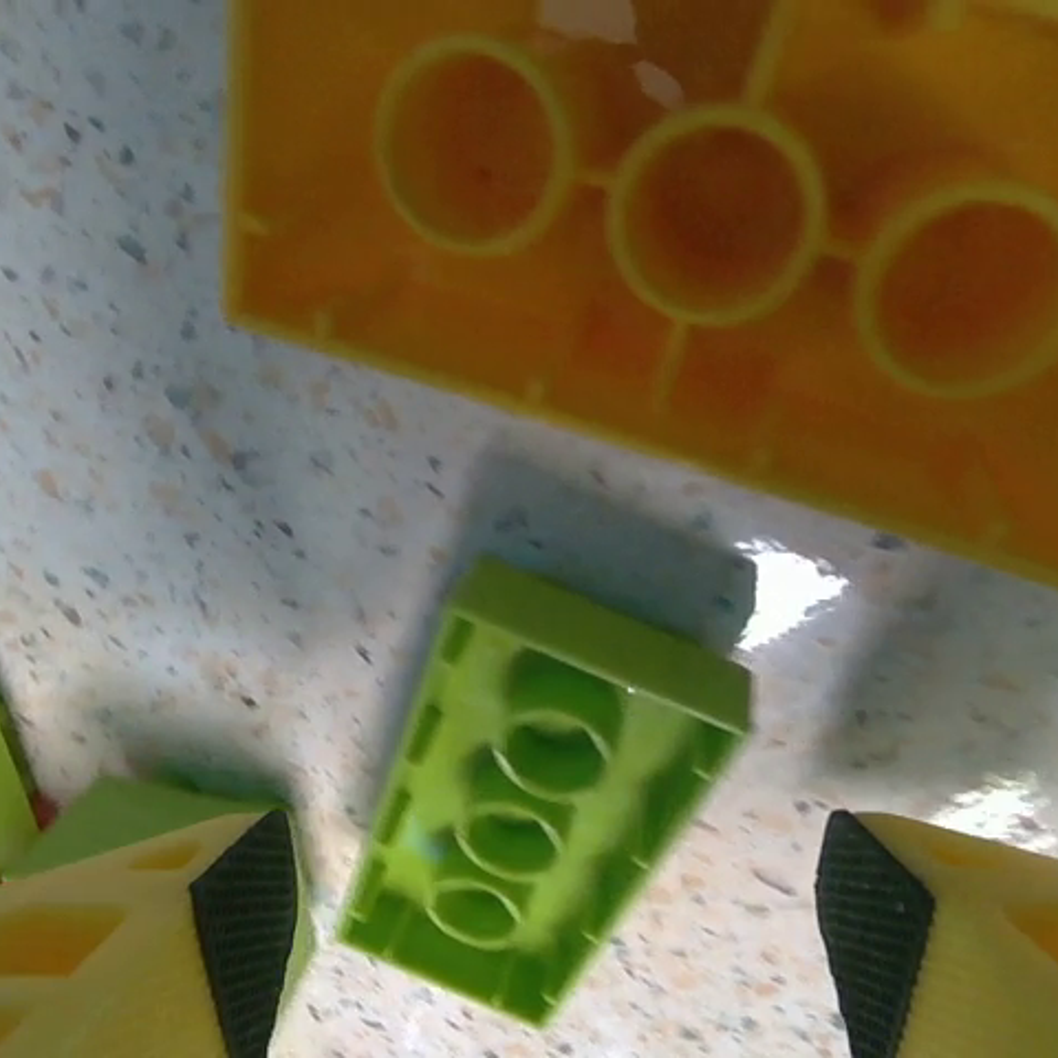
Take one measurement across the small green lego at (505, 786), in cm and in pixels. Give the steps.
Actual size ~ 3.2 cm
Endpoints: (405, 743), (659, 854)
Size in pixels = sqrt((659 - 405)**2 + (854 - 743)**2) = 277 px
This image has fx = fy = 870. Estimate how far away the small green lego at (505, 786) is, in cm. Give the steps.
Distance from the camera = focal length * actual size / size in pixels = 870 * 3.2 / 277 = 10.1 cm
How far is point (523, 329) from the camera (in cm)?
6.7
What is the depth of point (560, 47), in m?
0.065
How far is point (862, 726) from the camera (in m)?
0.095
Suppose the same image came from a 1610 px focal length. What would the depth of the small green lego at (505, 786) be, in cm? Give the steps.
Distance from the camera = focal length * actual size / size in pixels = 1610 * 3.2 / 277 = 18.6 cm
